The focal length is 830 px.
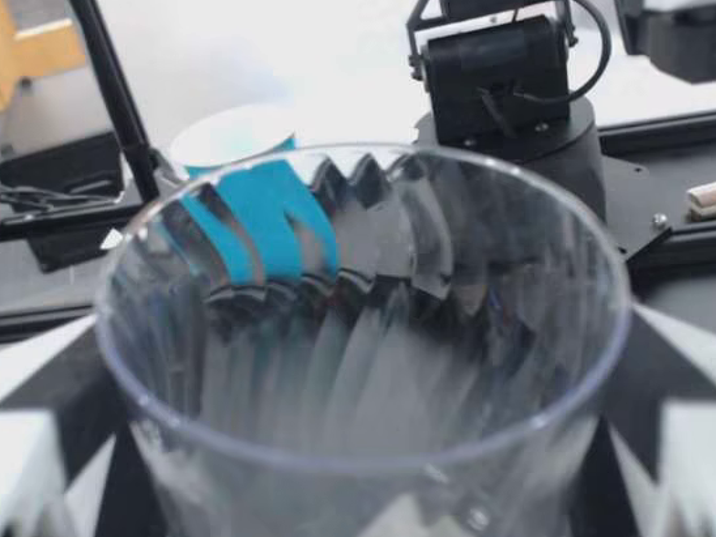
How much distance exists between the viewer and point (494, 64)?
51.6 centimetres

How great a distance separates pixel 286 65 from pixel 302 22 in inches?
1.69

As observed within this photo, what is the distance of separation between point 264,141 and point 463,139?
0.489 ft

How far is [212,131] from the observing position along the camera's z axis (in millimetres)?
629

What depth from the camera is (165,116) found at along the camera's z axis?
78.0 cm

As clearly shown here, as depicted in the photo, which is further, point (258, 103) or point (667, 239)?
point (258, 103)

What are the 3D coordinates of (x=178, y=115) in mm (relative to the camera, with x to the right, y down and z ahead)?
(-169, -144, 787)

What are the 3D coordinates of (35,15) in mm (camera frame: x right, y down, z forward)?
(-1438, -1133, 3745)

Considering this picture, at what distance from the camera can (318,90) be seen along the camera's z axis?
83.5 centimetres

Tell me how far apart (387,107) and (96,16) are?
0.994 ft

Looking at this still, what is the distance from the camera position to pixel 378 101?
855 mm

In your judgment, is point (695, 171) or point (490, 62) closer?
point (490, 62)

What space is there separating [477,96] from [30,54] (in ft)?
10.94

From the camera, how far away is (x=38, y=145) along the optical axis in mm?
2223

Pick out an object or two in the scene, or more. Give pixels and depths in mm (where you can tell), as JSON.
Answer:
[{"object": "blue-and-white cup", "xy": [234, 139], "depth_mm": 631}, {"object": "glass", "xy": [365, 365]}]

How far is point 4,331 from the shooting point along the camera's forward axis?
0.64 meters

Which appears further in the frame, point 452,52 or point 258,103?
point 258,103

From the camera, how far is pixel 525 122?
556 millimetres
